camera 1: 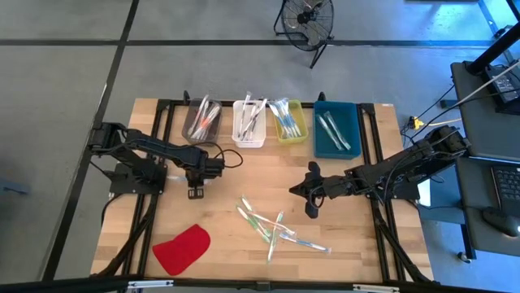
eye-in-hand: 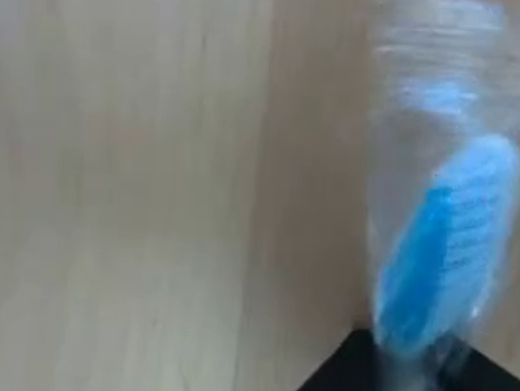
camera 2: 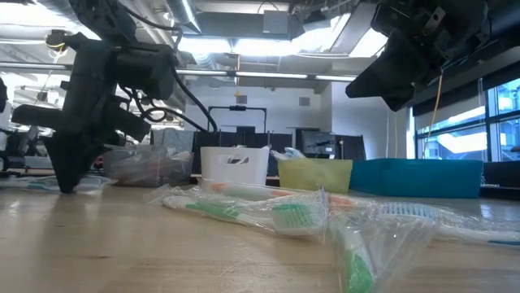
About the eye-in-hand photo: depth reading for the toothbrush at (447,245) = 0.085 m
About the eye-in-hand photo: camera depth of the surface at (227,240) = 0.095 m
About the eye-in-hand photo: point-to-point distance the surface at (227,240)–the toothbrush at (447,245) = 0.032 m
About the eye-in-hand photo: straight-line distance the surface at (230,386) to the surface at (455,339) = 0.038 m
